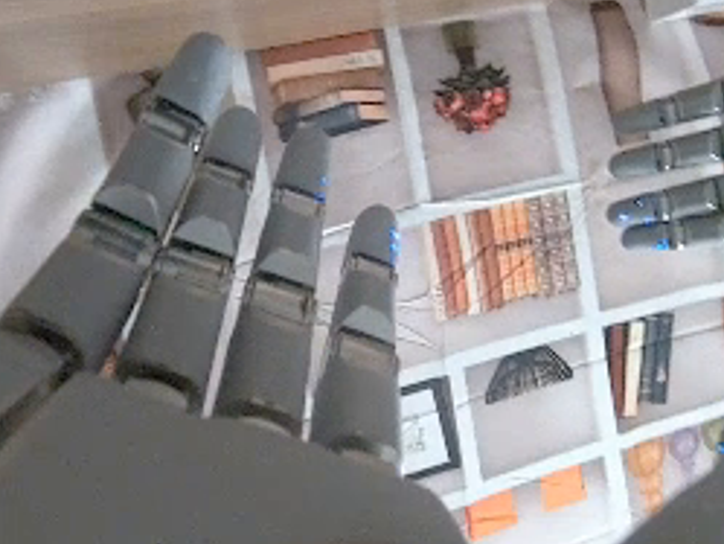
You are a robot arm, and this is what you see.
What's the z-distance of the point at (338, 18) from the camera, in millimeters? 589 millimeters.
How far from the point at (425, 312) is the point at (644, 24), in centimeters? 41.6 centimeters.
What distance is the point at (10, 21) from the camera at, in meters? 0.391 meters.
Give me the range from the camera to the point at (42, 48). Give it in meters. 0.456 meters.
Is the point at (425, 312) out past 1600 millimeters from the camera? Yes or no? No.
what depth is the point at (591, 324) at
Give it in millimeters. 778 millimeters.
